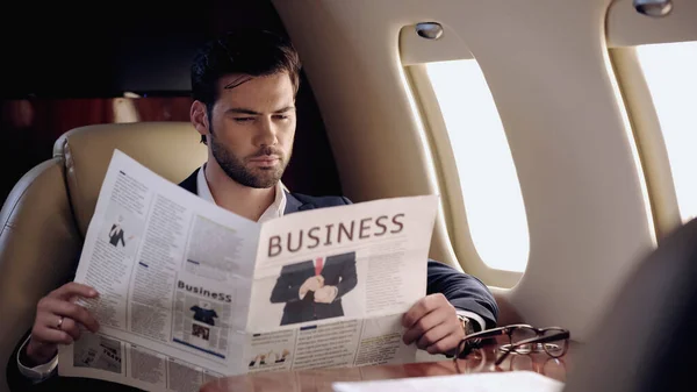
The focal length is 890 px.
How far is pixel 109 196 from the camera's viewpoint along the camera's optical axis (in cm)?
151

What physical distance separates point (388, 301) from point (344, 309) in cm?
8

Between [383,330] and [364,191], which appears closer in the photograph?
[383,330]

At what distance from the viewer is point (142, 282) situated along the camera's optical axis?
4.81 feet

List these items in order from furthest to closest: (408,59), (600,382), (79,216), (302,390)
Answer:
(408,59), (79,216), (302,390), (600,382)

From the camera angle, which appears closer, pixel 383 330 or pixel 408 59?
pixel 383 330

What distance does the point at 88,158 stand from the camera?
6.60ft

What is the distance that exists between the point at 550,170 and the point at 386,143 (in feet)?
2.18

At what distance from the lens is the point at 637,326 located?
1.93 feet

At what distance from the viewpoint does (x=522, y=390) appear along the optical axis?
4.11 feet

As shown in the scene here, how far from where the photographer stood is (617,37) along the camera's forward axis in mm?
1894

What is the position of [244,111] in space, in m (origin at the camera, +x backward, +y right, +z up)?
(-2.01, -0.23, 0.19)

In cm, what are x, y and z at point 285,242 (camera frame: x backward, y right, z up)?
(-134, -10, -7)

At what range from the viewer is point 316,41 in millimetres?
2760

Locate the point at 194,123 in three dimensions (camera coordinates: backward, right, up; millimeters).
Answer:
(-2162, -372, 174)

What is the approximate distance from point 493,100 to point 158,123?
92 cm

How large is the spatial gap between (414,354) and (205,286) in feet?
1.31

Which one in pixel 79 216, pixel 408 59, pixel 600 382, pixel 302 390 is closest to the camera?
pixel 600 382

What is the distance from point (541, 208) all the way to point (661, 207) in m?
0.34

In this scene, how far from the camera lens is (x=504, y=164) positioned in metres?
2.64

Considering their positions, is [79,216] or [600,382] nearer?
[600,382]

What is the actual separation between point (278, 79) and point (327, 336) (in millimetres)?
771

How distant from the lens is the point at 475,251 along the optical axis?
268 centimetres
